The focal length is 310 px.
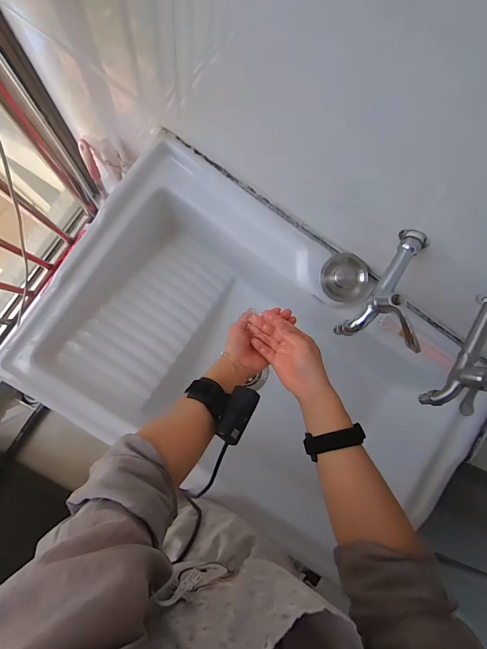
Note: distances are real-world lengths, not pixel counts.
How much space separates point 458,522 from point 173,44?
1384mm

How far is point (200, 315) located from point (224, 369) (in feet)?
0.814

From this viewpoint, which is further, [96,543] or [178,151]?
[178,151]

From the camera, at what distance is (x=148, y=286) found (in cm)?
64.2

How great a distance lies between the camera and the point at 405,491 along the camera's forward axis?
66.5 centimetres

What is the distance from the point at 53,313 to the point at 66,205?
841 mm

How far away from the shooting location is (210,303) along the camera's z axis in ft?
2.282

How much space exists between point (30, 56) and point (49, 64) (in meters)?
0.036

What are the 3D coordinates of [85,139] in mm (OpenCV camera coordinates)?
(-454, -532, 859)

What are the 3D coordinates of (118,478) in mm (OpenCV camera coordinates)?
(-116, 143, 285)

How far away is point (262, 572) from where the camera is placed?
11.46 inches

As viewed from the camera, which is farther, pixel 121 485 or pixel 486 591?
pixel 486 591

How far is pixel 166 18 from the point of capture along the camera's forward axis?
677 millimetres

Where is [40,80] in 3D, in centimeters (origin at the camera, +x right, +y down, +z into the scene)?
(-44.2, -52.9, 64.2)

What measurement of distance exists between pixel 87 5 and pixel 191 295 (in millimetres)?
582

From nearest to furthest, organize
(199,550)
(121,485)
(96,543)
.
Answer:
(96,543) → (121,485) → (199,550)

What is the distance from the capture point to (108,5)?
1.936 ft

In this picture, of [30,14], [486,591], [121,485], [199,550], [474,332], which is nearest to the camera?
[121,485]

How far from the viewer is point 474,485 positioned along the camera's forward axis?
79.1 centimetres

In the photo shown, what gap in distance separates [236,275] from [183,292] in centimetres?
14.2

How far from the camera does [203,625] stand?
0.222 m

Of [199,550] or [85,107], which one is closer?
[199,550]

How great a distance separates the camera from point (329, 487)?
38.2 cm
